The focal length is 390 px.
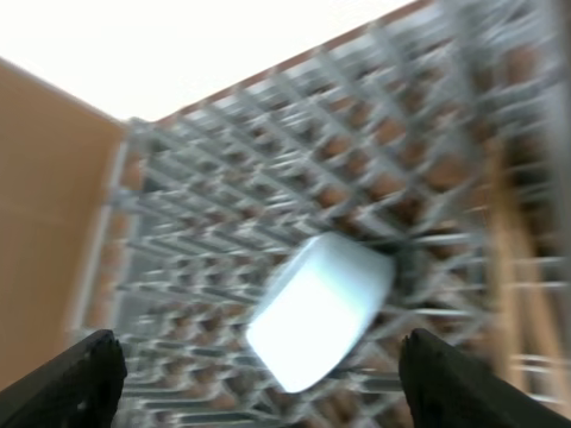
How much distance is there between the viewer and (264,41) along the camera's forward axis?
0.485m

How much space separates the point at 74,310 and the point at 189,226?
175 millimetres

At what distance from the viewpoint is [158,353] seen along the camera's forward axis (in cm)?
45.9

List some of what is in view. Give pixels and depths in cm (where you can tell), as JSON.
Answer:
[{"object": "rack", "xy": [228, 189], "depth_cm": 46.7}, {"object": "bowl", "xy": [325, 302]}]

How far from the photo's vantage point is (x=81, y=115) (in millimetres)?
665

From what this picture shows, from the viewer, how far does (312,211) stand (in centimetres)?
38.1

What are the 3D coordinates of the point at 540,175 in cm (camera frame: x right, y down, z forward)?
(17.3, -2.6, 27.5)

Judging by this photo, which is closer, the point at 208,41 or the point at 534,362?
the point at 534,362

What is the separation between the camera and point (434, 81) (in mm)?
346

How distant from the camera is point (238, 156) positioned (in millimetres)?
477

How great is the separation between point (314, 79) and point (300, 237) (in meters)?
0.174

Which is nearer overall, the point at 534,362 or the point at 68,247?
the point at 534,362

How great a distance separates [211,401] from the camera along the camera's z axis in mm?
385

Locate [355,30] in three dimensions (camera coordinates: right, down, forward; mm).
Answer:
(78, -210, 448)

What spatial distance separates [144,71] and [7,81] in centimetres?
22.6

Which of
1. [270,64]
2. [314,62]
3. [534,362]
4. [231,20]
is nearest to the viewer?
[534,362]

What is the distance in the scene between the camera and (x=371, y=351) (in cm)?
31.1

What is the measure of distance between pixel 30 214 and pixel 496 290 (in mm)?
636
